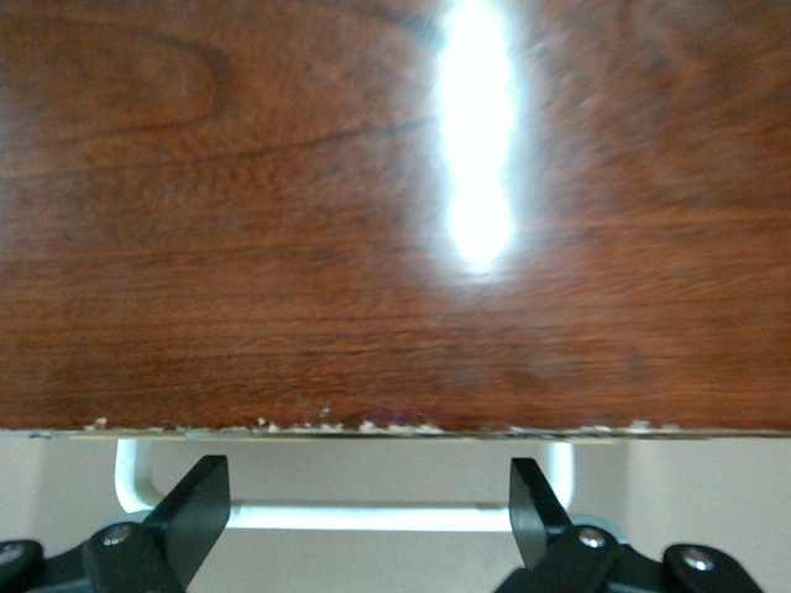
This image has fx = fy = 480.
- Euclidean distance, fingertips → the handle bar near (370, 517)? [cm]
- 1.7 cm.
